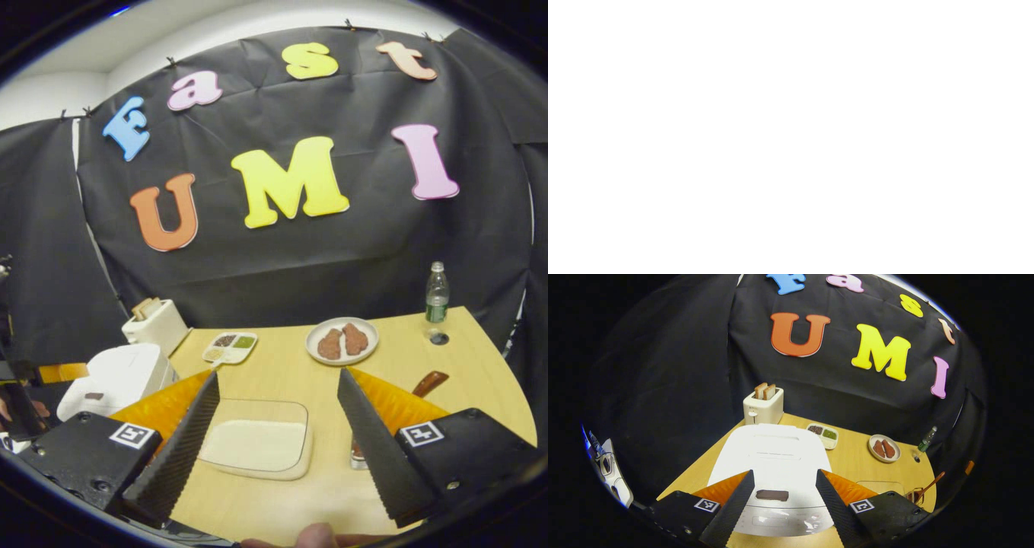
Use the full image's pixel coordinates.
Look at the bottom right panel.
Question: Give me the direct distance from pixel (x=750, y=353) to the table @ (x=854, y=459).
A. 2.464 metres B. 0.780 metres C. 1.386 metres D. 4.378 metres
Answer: B

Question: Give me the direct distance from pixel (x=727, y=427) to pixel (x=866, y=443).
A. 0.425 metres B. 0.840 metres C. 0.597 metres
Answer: B

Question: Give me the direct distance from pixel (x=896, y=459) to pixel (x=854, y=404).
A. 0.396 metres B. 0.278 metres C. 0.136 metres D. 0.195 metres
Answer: A

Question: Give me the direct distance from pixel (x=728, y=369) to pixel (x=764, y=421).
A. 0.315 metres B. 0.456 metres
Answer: B

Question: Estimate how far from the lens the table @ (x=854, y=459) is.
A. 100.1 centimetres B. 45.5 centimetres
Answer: B

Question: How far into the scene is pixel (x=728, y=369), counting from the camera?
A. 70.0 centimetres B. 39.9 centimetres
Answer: A

